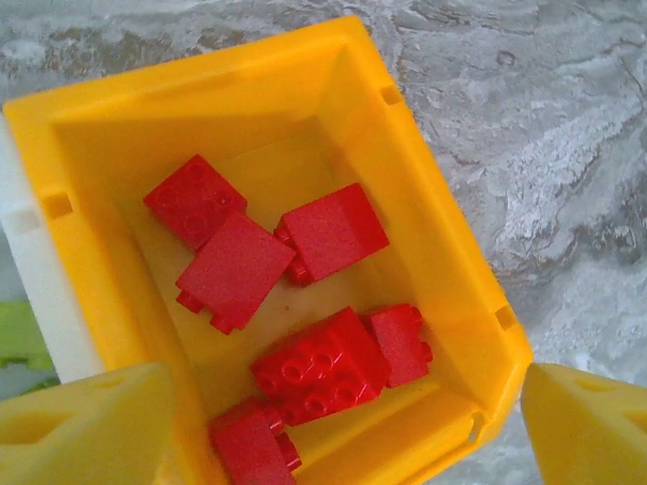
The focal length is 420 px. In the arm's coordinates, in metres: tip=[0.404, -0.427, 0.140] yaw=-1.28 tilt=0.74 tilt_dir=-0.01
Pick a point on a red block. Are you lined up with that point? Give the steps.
Red block: pixel (332, 231)
Where the gripper would land if it went straight down: (296, 367)
Offset right in the image ≈ 0.013 m
Offset up in the image ≈ 0.055 m
Image right, in the arm's axes = (cos(yaw), sin(yaw)) = (cos(-1.28), sin(-1.28)) = (0.287, -0.958)
Image up, in the arm's axes = (-sin(yaw), cos(yaw)) = (0.958, 0.287)
Move = offset right · image right + offset up · image up = 0.013 · (0.287, -0.958) + 0.055 · (0.958, 0.287) = (0.056, 0.003) m
New position = tip + move = (0.404, -0.427) + (0.056, 0.003) = (0.460, -0.424) m
Length of the move = √(0.056² + 0.003²) = 0.056 m
Lined up (within 0.02 m)? 0.056 ≥ 0.02, so no
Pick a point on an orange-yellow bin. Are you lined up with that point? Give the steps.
Orange-yellow bin: pixel (299, 114)
Where the gripper would land if it went straight down: (296, 367)
Offset right in the image ≈ -0.001 m
Offset up in the image ≈ 0.111 m
Image right, in the arm's axes = (cos(yaw), sin(yaw)) = (cos(-1.28), sin(-1.28)) = (0.287, -0.958)
Image up, in the arm's axes = (-sin(yaw), cos(yaw)) = (0.958, 0.287)
Move = offset right · image right + offset up · image up = -0.001 · (0.287, -0.958) + 0.111 · (0.958, 0.287) = (0.106, 0.033) m
New position = tip + move = (0.404, -0.427) + (0.106, 0.033) = (0.510, -0.394) m
Length of the move = √(0.106² + 0.033²) = 0.111 m
Lined up (within 0.02 m)? 0.111 ≥ 0.02, so no
